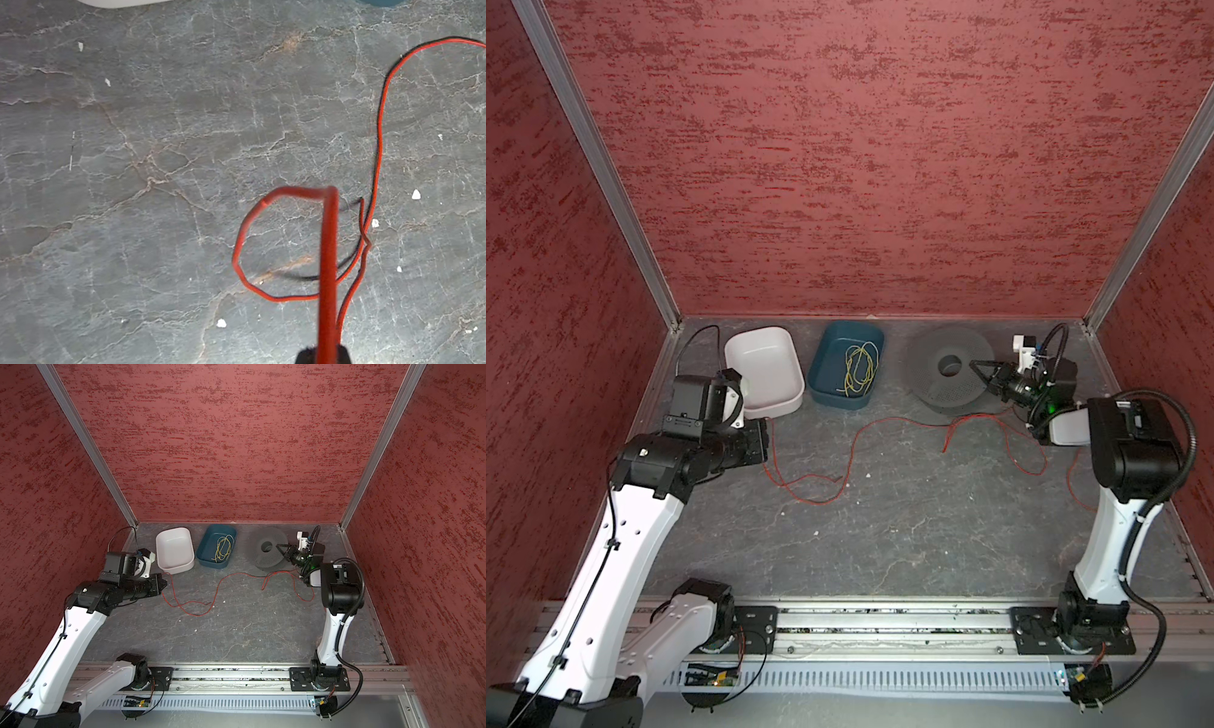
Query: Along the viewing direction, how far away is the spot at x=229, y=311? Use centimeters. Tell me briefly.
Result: Measured from the camera, the spot at x=229, y=311 is 31.6 centimeters away.
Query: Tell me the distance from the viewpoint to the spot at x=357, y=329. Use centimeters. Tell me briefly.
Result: The z-distance from the camera to the spot at x=357, y=329 is 33.1 centimeters.
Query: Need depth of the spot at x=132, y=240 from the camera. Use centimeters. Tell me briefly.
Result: The spot at x=132, y=240 sits 30.7 centimeters from the camera.
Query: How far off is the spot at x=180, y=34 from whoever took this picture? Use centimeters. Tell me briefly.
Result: The z-distance from the camera to the spot at x=180, y=34 is 31.6 centimeters.
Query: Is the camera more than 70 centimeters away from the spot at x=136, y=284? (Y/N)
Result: N.
